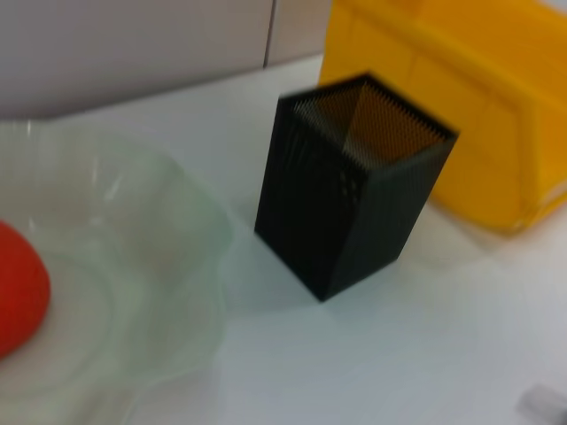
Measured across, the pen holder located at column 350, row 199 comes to 4.0in.
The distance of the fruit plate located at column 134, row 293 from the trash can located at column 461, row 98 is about 9.5in.
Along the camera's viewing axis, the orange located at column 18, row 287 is 9.8in out.
